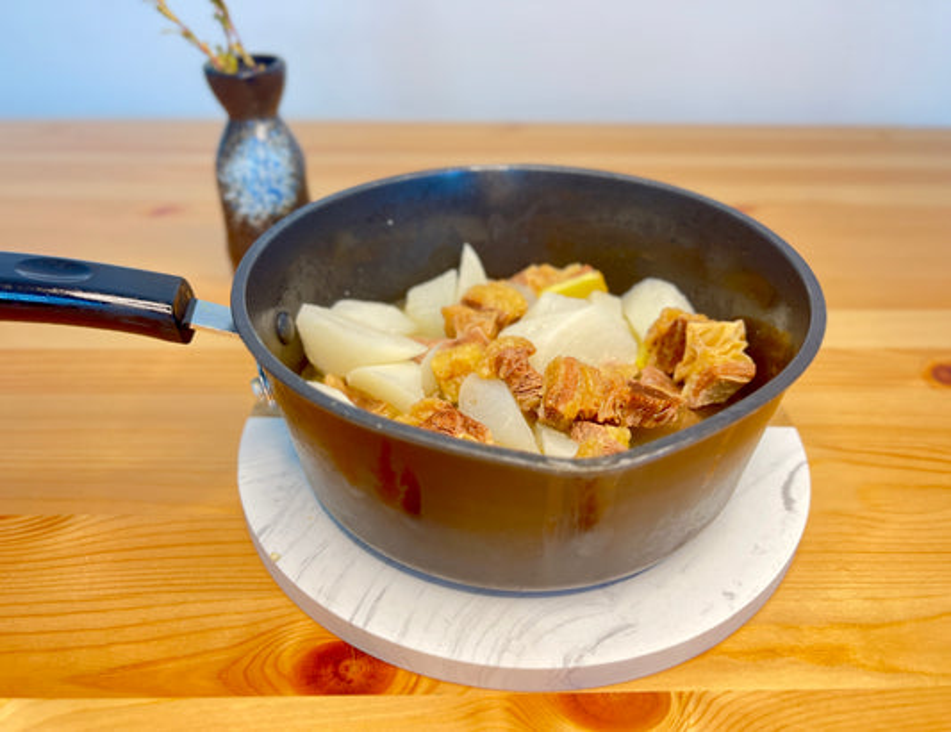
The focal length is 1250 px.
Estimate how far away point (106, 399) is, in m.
0.56
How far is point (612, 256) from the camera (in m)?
0.57
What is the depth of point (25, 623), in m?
0.45
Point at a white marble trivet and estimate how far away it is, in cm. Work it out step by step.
Position in the image: (527, 620)
Edge pixels: (270, 572), (773, 588)
Size in the image = √((773 - 270)² + (588 - 572)²) = 503 px
True size ≈ 17.9 cm
Distance = focal length × true size / size in the image = 1250 × 17.9 / 503 = 44.5 cm
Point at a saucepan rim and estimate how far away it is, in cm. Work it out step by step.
Position in the image: (504, 452)
Edge pixels: (236, 324), (814, 356)
Size in the image = √((814 - 236)² + (356 - 324)²) = 579 px
True size ≈ 18.3 cm
Distance = focal length × true size / size in the image = 1250 × 18.3 / 579 = 39.5 cm
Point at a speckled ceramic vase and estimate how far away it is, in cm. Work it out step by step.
Position in the image: (256, 154)
Edge pixels: (236, 266), (254, 58)
Size in the image = √((254 - 236)² + (266 - 58)²) = 209 px
True size ≈ 10.8 cm
Distance = focal length × true size / size in the image = 1250 × 10.8 / 209 = 64.6 cm
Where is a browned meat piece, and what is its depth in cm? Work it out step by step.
Position in the image: (446, 420)
Edge pixels: (411, 409), (491, 436)
Size in the image = √((491 - 411)² + (436 - 409)²) = 84 px
True size ≈ 3.0 cm
Distance = focal length × true size / size in the image = 1250 × 3.0 / 84 = 44.6 cm
